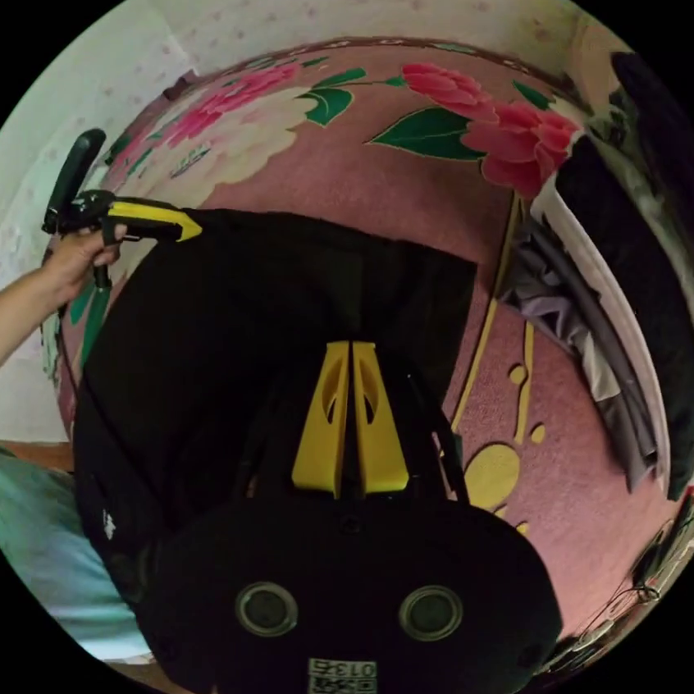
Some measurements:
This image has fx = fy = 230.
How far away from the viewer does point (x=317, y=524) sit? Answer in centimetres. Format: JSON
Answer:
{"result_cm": 4.4}
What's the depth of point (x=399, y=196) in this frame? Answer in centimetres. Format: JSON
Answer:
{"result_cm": 20.2}
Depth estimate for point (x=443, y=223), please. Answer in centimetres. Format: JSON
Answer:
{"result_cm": 18.9}
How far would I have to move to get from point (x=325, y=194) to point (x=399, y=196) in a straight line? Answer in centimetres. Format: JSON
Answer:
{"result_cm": 8.0}
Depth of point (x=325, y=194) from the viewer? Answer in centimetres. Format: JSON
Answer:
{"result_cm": 21.9}
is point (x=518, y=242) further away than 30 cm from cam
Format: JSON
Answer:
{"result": false}
